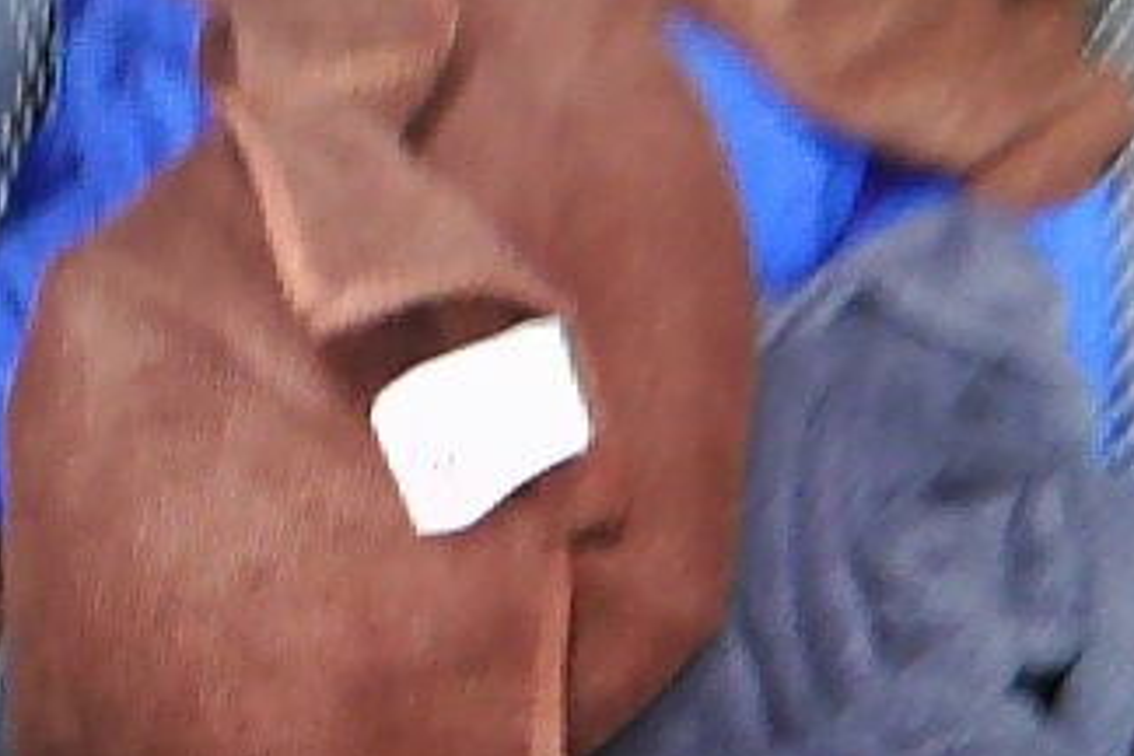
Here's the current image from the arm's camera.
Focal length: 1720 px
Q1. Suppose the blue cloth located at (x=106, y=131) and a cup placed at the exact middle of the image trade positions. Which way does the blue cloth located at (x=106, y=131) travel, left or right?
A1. right

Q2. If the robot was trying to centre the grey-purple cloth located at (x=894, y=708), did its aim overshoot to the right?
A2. no

